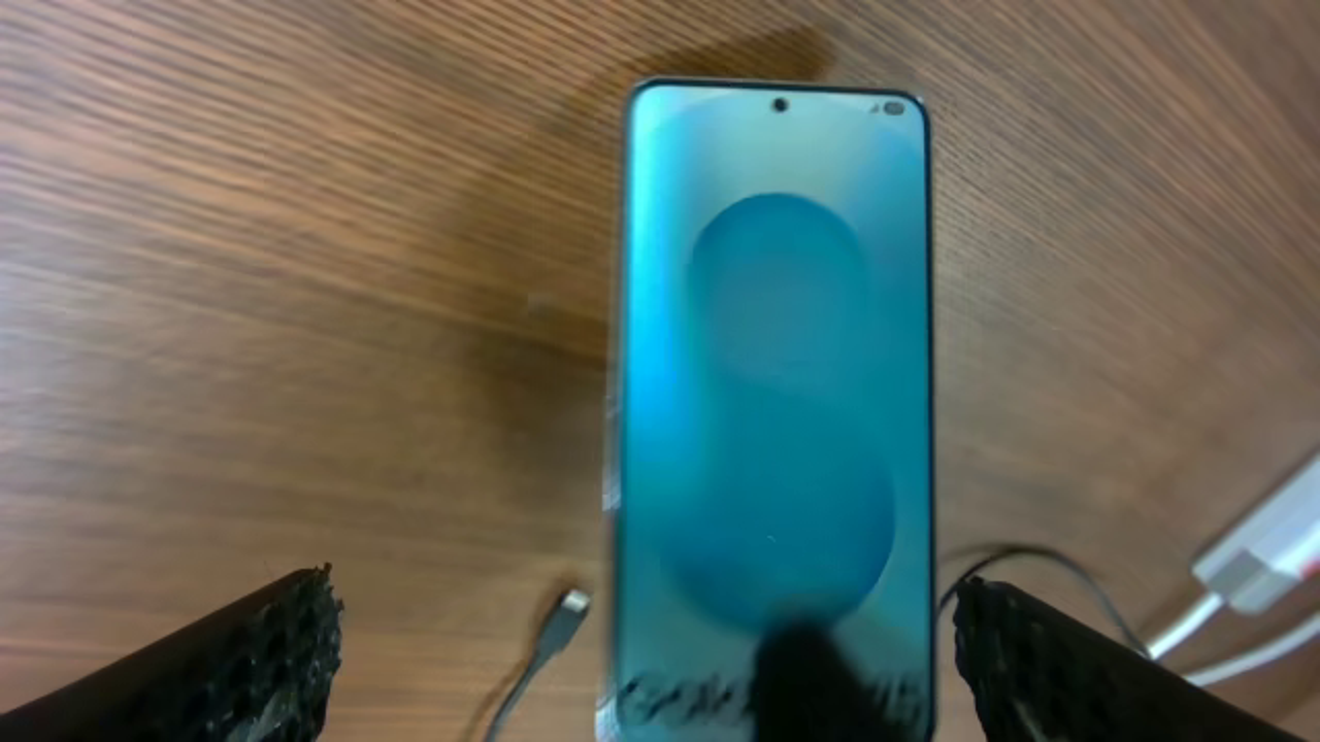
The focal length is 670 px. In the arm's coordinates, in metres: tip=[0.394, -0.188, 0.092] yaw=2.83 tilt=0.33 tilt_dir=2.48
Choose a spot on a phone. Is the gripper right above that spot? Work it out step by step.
Phone: at (774, 415)
Going straight down, the gripper lands at: (543, 302)
Offset right in the image ≈ 0.035 m
Offset up in the image ≈ 0.003 m
Image right, in the arm's axes = (cos(yaw), sin(yaw)) = (cos(2.83), sin(2.83)) = (-0.952, 0.307)
Image up, in the arm's axes = (-sin(yaw), cos(yaw)) = (-0.307, -0.952)
Move = offset right × image right + offset up × image up = 0.035 × (-0.952, 0.307) + 0.003 × (-0.307, -0.952) = (-0.034, 0.008) m
New position = tip + move = (0.394, -0.188) + (-0.034, 0.008) = (0.360, -0.180) m
Distance to move = √((-0.034)² + 0.008²) = 0.035 m
Lined up (within 0.02 m)? 0.035 ≥ 0.02, so no
